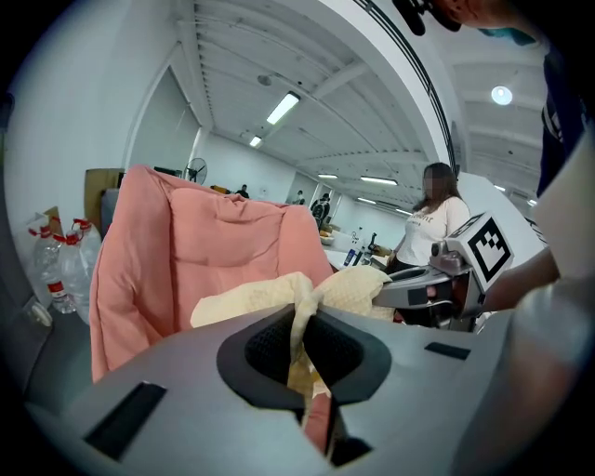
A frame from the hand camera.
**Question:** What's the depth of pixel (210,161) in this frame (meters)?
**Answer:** about 4.30 m

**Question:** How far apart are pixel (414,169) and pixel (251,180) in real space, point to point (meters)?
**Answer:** about 5.15 m

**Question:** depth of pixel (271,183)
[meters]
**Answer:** about 5.19 m

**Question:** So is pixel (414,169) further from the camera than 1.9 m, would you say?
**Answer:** yes

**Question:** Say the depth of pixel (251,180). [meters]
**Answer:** about 5.00 m

